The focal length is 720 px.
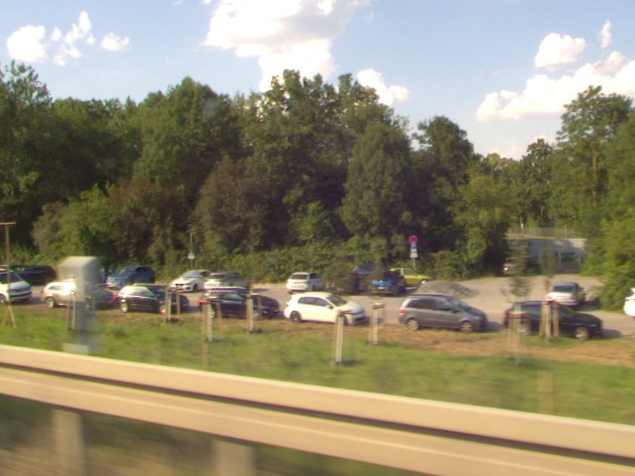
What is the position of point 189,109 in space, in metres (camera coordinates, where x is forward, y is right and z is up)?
(72.68, -12.63, 12.35)

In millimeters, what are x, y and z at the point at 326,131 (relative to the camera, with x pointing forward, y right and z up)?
(74914, 986, 10703)

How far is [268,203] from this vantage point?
207ft

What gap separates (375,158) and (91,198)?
83.5ft

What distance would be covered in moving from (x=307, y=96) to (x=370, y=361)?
4798 cm

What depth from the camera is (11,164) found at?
236 feet

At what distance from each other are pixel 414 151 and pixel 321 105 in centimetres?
1192

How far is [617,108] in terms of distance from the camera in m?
59.4

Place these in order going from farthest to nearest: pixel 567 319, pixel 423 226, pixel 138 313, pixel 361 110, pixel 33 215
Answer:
1. pixel 33 215
2. pixel 361 110
3. pixel 423 226
4. pixel 138 313
5. pixel 567 319

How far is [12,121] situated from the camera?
72.4 meters

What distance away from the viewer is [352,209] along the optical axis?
200 feet

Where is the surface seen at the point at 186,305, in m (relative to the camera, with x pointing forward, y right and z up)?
(42.13, -7.46, -3.67)

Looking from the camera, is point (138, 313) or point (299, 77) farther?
point (299, 77)

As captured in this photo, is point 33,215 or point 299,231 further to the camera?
point 33,215

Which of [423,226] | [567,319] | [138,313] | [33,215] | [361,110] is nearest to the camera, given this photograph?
[567,319]

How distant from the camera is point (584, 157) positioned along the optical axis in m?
59.5

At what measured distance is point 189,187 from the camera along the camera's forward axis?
66.6 m

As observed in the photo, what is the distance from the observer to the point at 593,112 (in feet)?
198

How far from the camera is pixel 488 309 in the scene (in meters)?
41.5

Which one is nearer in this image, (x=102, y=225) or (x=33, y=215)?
(x=102, y=225)

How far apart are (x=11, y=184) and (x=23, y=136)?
14.8 ft

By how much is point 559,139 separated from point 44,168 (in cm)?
5144

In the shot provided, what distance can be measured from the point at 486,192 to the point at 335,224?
13.5 m
